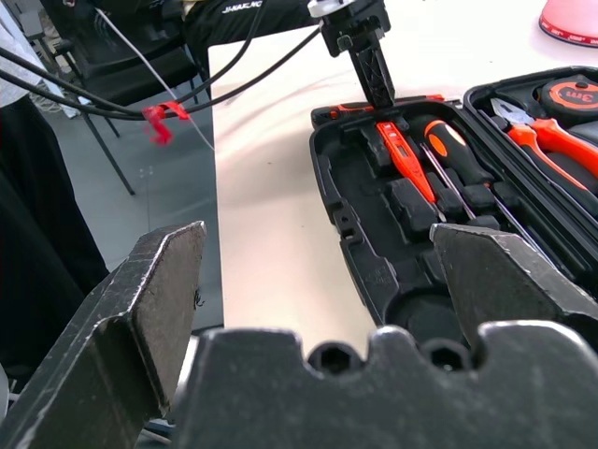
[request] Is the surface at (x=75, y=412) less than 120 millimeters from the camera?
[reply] yes
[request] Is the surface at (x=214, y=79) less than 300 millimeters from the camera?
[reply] no
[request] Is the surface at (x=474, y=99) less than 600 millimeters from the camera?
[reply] yes
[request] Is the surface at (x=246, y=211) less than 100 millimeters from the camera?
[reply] no
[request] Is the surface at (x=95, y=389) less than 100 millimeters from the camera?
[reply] yes
